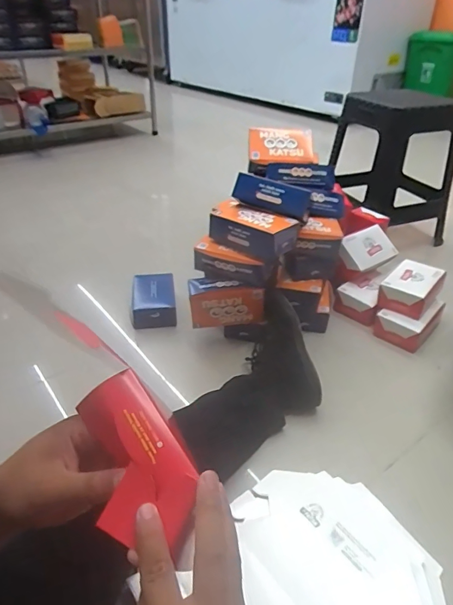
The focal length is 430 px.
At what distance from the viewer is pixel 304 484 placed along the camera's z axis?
72.3 centimetres

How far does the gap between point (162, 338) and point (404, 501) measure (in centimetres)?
63.0

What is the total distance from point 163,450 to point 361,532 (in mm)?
493

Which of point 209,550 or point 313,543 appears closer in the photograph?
point 209,550

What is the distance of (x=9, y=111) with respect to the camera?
1938 millimetres

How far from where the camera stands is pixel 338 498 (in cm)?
70.4

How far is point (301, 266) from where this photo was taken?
1.061 meters

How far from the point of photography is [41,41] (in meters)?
1.803

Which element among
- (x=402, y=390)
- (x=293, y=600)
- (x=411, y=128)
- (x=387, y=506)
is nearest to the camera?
(x=293, y=600)

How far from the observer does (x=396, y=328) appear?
1062 mm

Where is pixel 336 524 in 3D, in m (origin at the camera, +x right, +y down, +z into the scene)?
(0.174, 0.349, 0.669)

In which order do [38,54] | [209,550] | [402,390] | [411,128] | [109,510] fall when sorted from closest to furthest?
[209,550], [109,510], [402,390], [411,128], [38,54]

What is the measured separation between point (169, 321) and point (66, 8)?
1.613 metres

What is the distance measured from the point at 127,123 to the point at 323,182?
160.1 cm

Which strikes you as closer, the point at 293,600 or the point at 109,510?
the point at 109,510

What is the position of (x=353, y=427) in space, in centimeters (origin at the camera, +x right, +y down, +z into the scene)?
(25.7, 25.3, 86.4)

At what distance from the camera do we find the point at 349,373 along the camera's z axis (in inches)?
39.11

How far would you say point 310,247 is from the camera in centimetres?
102.9

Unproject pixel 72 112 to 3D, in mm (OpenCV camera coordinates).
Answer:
(-725, -897, 2005)

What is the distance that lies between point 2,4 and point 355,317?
1724 millimetres

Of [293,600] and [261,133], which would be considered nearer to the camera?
[293,600]

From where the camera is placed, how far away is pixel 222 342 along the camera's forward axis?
3.493ft

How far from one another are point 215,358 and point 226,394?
0.614ft
